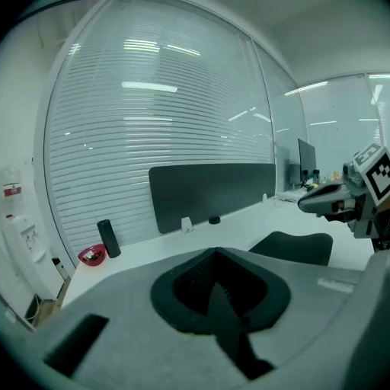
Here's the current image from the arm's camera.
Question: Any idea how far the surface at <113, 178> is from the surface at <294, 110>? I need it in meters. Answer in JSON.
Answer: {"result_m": 1.775}

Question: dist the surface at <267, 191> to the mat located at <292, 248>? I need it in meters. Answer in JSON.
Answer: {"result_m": 0.506}

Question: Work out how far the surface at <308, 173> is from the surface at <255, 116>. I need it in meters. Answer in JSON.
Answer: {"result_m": 0.789}

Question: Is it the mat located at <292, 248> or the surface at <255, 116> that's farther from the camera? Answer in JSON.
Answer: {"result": "surface at <255, 116>"}

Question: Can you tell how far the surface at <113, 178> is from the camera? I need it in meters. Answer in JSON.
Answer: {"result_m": 0.351}

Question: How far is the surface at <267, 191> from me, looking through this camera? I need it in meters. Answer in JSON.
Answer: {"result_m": 0.666}

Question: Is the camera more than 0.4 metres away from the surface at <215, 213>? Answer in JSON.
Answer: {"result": true}

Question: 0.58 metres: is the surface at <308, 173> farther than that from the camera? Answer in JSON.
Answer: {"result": true}

